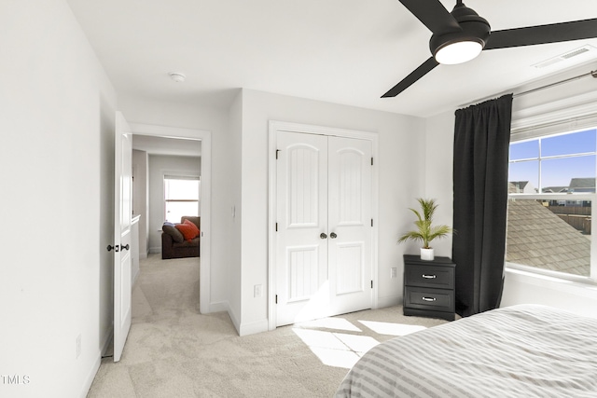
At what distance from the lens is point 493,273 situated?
289 centimetres

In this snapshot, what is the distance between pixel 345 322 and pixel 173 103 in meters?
3.10

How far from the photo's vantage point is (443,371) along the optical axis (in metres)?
1.13

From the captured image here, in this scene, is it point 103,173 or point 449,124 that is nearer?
point 103,173

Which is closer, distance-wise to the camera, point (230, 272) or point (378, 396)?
point (378, 396)

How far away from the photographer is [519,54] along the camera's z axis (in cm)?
218

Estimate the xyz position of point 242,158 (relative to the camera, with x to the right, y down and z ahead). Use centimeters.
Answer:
(-56, -40, 290)

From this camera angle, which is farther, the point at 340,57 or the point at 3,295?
the point at 340,57

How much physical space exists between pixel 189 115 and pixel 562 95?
3638mm

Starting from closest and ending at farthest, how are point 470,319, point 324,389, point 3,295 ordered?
point 3,295 → point 470,319 → point 324,389

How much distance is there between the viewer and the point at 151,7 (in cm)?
168

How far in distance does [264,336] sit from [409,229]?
87.1 inches

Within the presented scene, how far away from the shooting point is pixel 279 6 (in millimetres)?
1665

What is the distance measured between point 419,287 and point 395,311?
432mm

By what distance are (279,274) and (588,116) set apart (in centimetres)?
302

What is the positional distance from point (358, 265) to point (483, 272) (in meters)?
1.27

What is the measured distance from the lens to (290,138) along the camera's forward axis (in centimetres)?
310

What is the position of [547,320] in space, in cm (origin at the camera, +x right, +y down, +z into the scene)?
(137, 67, 162)

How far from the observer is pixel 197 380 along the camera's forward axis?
2.12 metres

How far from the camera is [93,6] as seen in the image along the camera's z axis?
167 cm

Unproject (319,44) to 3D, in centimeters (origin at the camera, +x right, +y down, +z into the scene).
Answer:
(15, -110, 208)

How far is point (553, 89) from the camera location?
256 centimetres

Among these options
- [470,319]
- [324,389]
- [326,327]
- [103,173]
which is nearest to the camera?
[470,319]
